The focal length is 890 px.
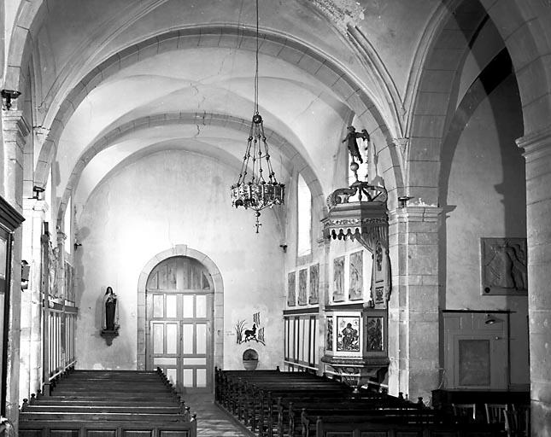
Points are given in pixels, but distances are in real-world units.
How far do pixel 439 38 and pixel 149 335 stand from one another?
12.4m

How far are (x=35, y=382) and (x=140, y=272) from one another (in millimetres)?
8536

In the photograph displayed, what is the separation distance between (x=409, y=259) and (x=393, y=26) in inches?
130

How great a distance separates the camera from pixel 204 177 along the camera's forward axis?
22312 millimetres

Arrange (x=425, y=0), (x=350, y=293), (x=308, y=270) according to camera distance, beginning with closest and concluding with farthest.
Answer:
(x=425, y=0) → (x=350, y=293) → (x=308, y=270)

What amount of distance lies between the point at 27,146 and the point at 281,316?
37.7 feet

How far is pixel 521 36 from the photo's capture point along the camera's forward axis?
8.43 meters

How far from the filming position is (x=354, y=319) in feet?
44.2

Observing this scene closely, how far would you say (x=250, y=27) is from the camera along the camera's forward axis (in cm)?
1321

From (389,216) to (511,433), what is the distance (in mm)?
4175

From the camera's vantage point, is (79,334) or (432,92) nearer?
(432,92)

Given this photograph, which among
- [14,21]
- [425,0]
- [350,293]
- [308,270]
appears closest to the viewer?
[14,21]

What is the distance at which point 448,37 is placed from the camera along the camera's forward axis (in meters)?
11.9

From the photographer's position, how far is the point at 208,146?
845 inches

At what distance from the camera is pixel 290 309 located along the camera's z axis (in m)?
21.3

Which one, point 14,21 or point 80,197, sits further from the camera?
point 80,197

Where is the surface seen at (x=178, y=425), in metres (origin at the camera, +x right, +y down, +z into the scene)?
(-0.95, 2.03, 8.69)

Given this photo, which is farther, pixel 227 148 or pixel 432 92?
pixel 227 148

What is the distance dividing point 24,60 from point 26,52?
0.10 metres

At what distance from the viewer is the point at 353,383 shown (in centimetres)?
1359

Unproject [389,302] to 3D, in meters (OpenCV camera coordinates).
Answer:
(1.73, 1.27, 13.40)

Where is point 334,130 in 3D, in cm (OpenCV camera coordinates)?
(113, -170, 1702)

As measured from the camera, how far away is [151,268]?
2189 cm
